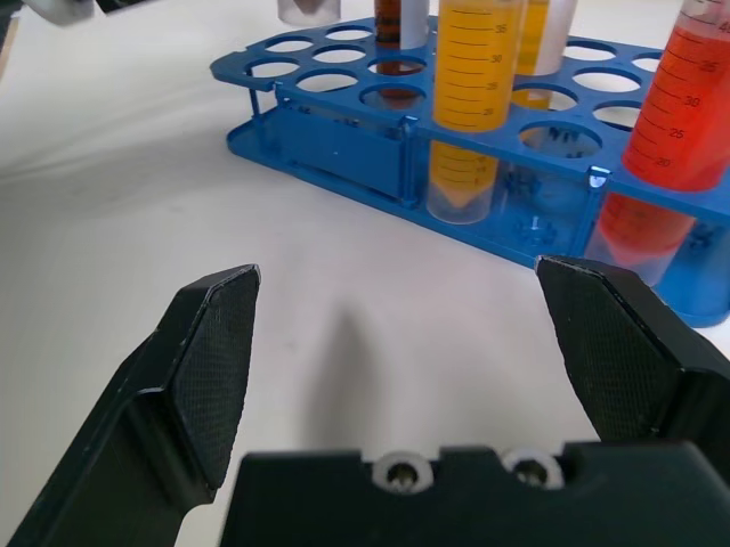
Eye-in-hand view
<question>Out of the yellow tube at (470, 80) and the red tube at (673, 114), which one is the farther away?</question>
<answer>The yellow tube sits farther back.</answer>
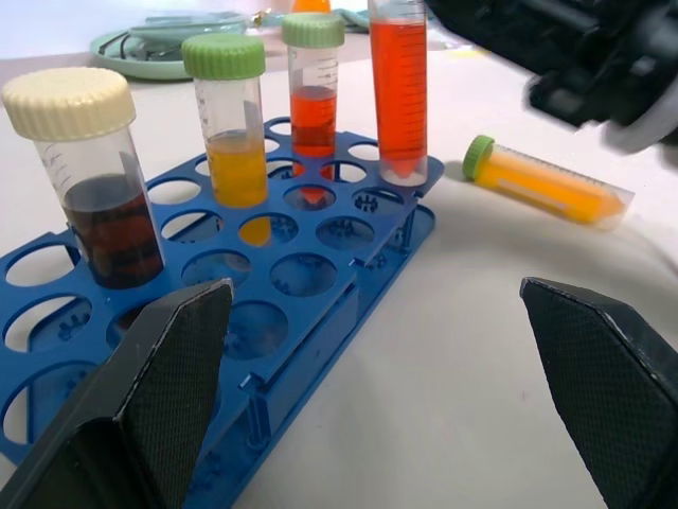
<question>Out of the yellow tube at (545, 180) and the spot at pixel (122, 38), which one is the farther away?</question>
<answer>The spot at pixel (122, 38) sits farther back.</answer>
